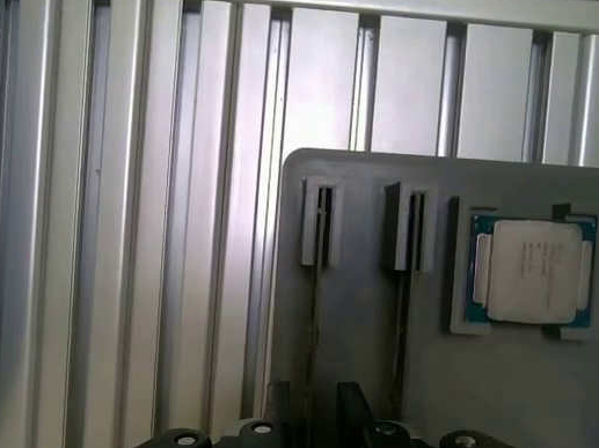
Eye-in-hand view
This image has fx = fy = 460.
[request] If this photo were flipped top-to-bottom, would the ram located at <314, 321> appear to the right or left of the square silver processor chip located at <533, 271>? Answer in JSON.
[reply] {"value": "left"}
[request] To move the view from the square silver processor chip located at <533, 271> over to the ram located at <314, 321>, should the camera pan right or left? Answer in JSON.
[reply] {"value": "left"}
